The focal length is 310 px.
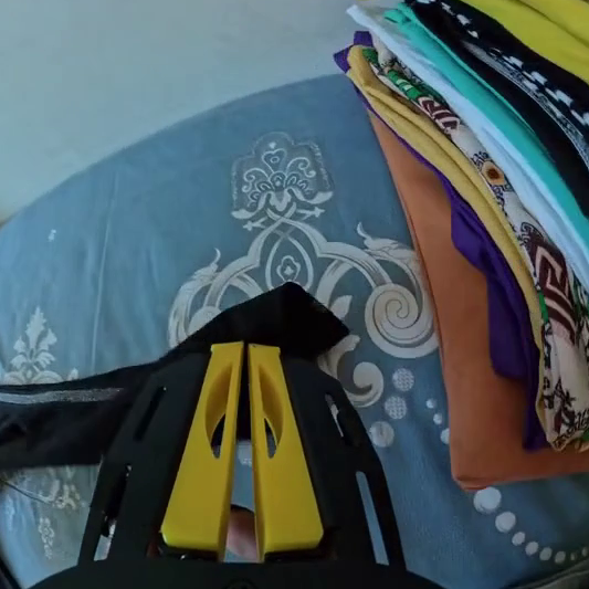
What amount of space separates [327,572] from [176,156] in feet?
1.360

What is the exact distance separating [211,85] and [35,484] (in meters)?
0.545

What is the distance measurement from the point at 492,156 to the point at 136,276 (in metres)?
0.310

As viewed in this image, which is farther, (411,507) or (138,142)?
(138,142)

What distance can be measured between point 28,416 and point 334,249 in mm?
383

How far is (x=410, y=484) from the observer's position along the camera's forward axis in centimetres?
16.8

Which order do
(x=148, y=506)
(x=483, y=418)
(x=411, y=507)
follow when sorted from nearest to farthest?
1. (x=148, y=506)
2. (x=483, y=418)
3. (x=411, y=507)

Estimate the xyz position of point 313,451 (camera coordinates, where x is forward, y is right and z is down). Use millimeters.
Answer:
(73, 6, 39)

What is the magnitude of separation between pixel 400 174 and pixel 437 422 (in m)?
0.180

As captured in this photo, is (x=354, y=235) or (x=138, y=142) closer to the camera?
(x=354, y=235)

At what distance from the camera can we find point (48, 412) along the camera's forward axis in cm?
25.3

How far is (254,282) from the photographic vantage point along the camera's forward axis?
256 mm

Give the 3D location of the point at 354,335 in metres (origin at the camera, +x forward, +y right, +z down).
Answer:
(0.219, 0.043, 0.028)

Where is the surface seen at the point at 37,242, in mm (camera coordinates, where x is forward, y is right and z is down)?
(399, -411, -107)

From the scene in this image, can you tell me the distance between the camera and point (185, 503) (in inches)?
2.15

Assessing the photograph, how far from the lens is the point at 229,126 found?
351 mm

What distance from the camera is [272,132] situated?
1.070 feet

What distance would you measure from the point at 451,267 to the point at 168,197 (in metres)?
0.292

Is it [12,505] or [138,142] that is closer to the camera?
[12,505]

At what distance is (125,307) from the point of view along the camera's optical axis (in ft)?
0.934

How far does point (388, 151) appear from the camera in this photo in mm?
247

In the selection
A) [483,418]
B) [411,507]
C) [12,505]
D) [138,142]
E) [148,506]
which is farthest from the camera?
[138,142]

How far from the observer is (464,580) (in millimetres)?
129
